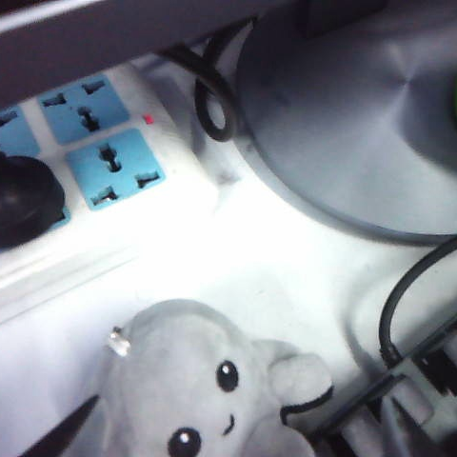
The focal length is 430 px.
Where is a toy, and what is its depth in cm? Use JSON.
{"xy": [188, 389], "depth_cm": 12.0}
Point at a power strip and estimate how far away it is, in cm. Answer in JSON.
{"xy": [152, 211], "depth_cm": 18.8}
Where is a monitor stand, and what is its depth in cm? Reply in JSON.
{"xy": [347, 109], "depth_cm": 24.1}
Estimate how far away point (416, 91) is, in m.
0.249
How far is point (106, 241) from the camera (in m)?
0.183
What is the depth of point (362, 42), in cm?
26.4
